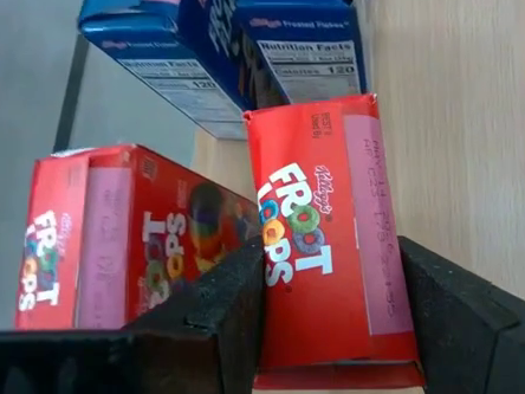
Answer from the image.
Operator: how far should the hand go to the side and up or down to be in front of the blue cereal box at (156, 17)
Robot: left: 5.7 centimeters, up: 6.5 centimeters
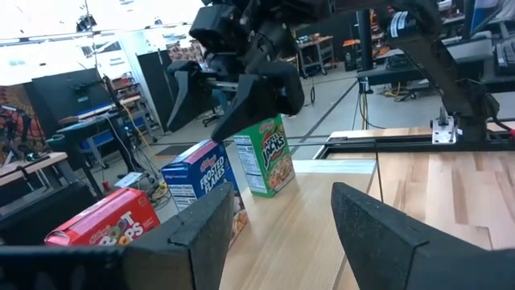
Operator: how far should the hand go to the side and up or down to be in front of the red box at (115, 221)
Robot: left: 13.3 centimeters, down: 7.8 centimeters
